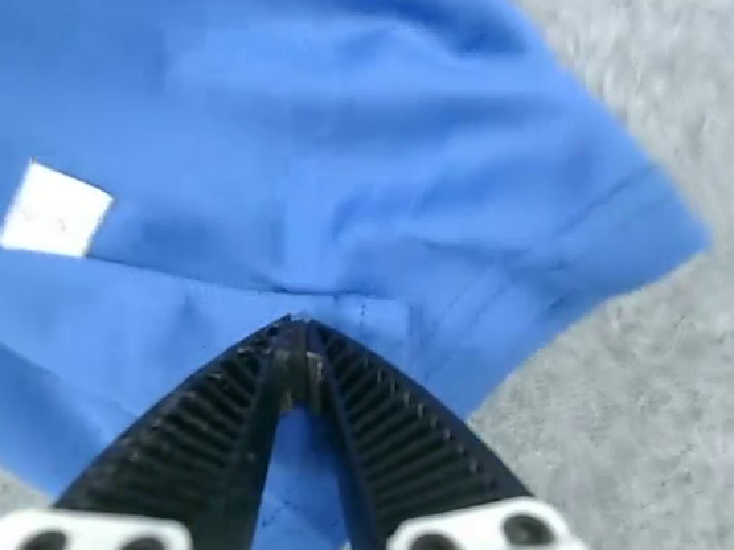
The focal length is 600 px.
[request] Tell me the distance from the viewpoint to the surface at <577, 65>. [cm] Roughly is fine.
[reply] 14 cm, roughly.
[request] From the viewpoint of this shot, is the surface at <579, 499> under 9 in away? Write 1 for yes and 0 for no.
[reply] 1
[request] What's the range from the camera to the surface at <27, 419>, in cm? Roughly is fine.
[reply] Around 15 cm.
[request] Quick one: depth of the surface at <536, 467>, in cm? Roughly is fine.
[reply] About 18 cm from the camera.
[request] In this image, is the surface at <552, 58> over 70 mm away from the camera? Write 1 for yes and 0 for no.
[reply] 1
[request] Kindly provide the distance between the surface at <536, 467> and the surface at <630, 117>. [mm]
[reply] About 98 mm.
